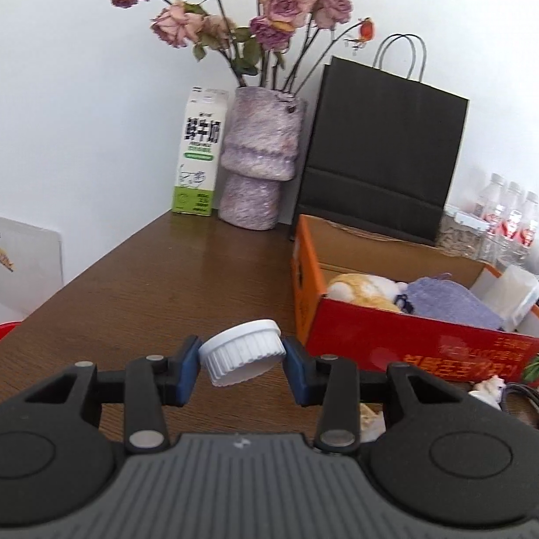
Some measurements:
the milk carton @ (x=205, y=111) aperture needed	7.1 cm
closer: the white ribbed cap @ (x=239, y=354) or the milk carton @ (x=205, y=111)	The white ribbed cap
